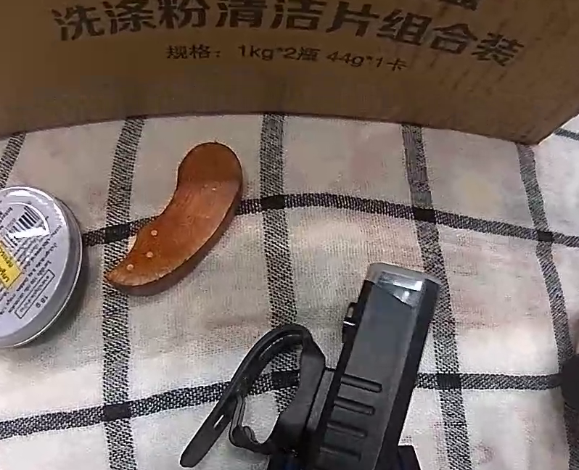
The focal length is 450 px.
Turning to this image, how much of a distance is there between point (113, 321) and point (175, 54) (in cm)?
8.3

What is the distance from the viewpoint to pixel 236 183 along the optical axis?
0.459 ft

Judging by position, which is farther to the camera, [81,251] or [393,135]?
[393,135]

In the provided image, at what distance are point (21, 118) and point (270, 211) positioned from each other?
10.3 centimetres

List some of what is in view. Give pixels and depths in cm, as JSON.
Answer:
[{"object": "round silver tin", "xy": [13, 264], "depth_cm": 11.5}, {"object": "black bike light", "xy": [368, 400], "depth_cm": 10.4}]

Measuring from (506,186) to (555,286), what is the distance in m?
0.044

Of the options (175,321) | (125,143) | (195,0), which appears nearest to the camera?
(195,0)

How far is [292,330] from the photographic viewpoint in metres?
0.132

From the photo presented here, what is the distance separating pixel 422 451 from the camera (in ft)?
0.400

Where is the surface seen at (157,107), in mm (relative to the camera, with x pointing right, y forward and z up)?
(-48, 153, 48)

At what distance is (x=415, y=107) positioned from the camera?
156 millimetres

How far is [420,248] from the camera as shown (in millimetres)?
148

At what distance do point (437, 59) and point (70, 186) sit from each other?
0.128m

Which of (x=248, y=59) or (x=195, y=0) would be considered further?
(x=248, y=59)

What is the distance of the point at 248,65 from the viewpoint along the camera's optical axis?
0.135 metres

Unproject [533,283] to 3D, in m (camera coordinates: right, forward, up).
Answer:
(0.091, 0.149, -0.015)

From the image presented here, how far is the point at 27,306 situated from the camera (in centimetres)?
11.1

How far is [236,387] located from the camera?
12.3cm
